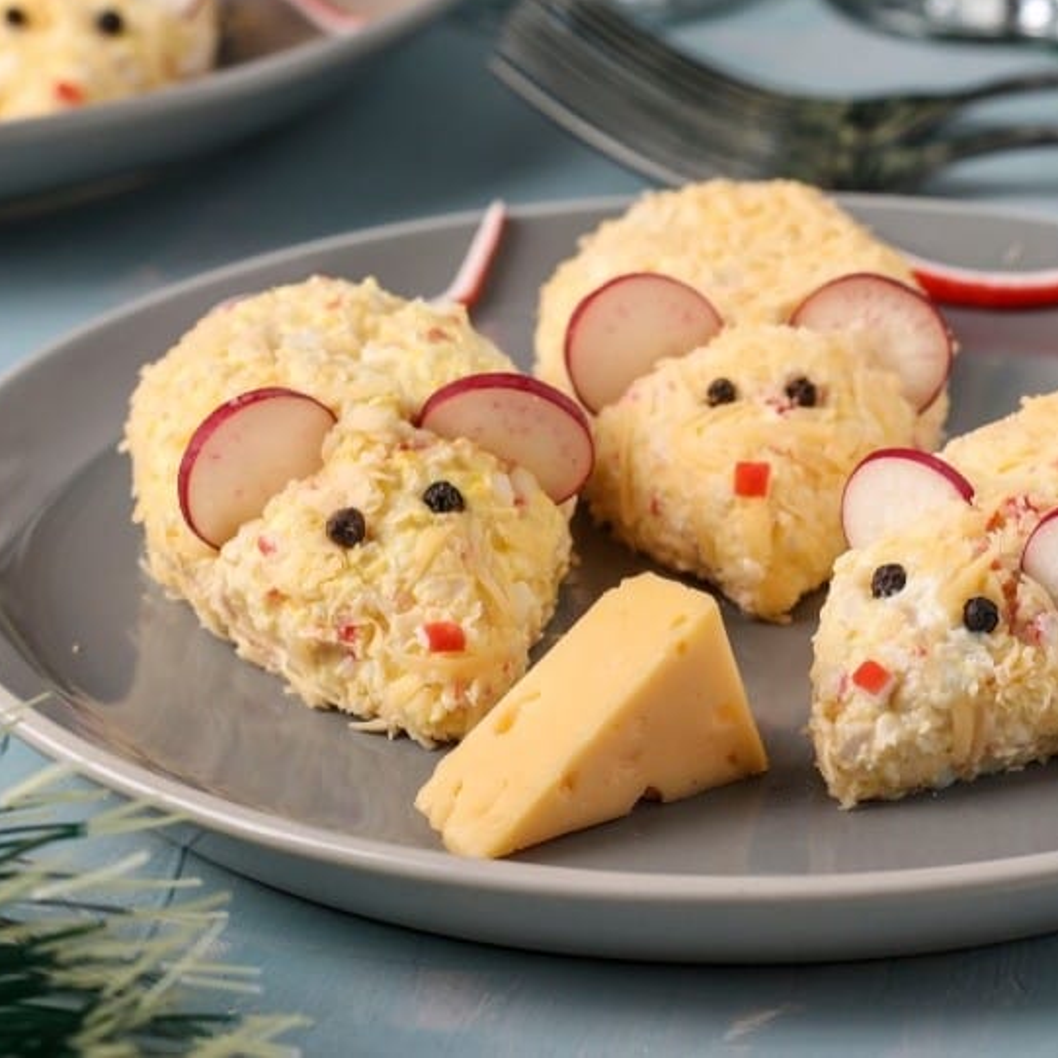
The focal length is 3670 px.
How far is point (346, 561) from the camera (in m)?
0.551
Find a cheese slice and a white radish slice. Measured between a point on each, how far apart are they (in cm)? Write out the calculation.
Cheese slice: at (600, 727), depth ≈ 51.5 cm
White radish slice: at (516, 426), depth ≈ 57.3 cm
Gap across the image ≈ 4.4 cm
Depth gap = 57.3 - 51.5 = 5.8 cm
Distance = sqrt(gap across the image^2 + depth gap^2) = sqrt(4.4^2 + 5.8^2) = 7.3 cm
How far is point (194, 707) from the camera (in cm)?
55.5
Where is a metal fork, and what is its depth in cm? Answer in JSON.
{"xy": [781, 127], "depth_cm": 75.1}
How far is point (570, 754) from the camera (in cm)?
51.3
